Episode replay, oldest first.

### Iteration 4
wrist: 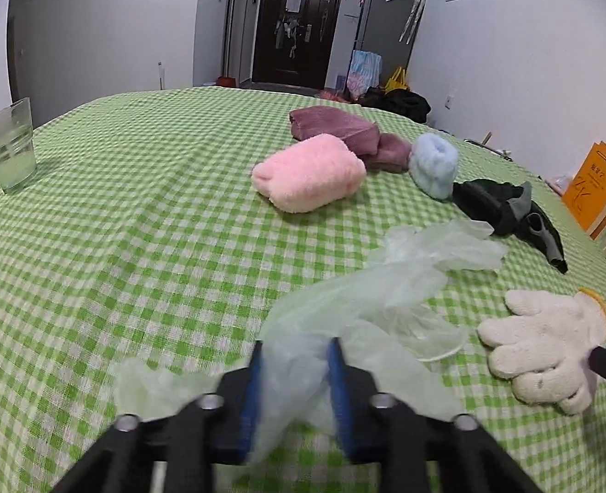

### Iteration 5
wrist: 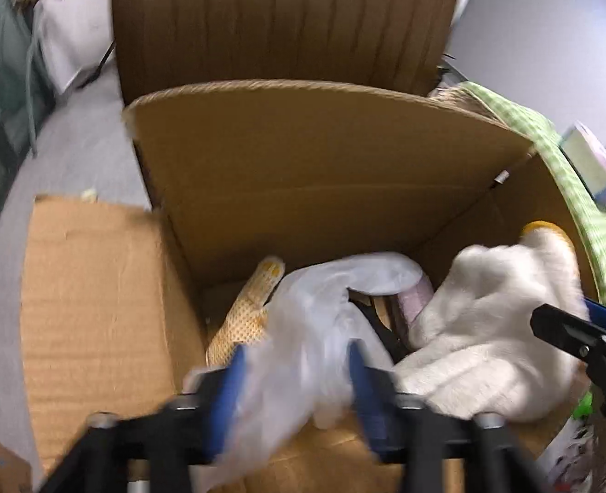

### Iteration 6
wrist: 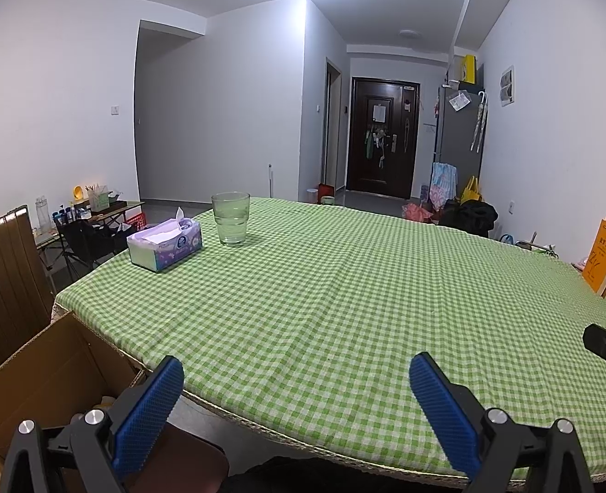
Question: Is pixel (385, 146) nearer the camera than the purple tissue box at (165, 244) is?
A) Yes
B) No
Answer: B

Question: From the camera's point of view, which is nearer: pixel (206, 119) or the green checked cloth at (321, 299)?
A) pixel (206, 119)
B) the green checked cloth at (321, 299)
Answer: B

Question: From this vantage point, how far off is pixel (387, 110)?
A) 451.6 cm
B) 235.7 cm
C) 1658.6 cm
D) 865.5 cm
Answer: A

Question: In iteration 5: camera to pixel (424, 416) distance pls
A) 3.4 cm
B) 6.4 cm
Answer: B

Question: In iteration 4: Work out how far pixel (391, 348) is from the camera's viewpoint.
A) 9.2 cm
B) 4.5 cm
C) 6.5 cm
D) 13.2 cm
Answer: D

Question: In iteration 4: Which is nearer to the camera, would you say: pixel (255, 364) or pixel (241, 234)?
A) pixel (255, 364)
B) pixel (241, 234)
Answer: A

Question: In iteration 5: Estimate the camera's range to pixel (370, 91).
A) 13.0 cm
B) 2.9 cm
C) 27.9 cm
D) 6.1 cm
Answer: A

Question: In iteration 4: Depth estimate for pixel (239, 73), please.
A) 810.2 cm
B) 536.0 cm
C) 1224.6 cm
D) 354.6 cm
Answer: D

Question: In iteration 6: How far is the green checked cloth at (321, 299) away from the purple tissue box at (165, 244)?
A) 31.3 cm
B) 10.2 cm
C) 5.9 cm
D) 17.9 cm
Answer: A

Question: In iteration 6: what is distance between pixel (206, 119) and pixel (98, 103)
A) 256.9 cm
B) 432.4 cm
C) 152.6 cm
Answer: C

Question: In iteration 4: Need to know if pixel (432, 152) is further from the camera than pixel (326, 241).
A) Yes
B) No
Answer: A

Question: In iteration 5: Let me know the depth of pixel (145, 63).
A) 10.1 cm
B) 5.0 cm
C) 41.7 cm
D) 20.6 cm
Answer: D

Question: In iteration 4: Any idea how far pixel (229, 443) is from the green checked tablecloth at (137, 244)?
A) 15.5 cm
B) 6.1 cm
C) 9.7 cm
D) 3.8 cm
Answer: A

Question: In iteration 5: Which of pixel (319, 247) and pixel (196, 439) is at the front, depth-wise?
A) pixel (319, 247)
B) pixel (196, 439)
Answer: B

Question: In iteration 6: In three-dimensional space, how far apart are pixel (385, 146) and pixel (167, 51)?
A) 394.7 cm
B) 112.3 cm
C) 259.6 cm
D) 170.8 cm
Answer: A

